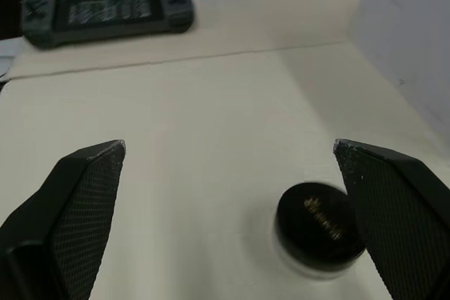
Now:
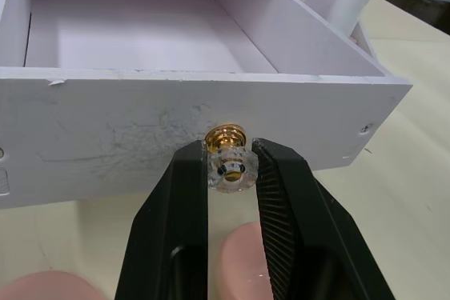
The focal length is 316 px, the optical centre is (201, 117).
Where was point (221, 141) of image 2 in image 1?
out of view
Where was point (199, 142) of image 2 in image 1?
out of view
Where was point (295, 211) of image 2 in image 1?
on the gripper
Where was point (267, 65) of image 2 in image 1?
out of view
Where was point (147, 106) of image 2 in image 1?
out of view
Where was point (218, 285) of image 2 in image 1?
out of view
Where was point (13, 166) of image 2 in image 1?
out of view
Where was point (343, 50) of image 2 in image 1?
out of view
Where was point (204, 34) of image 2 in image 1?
out of view
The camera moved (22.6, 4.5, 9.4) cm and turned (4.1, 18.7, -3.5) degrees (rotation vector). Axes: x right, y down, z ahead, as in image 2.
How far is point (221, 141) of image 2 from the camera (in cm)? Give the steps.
Same point in image 1: out of view, so can't triangulate
Depth ≈ 10.1 cm
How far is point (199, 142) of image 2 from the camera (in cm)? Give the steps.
Same point in image 1: out of view, so can't triangulate
Depth ≈ 9.8 cm
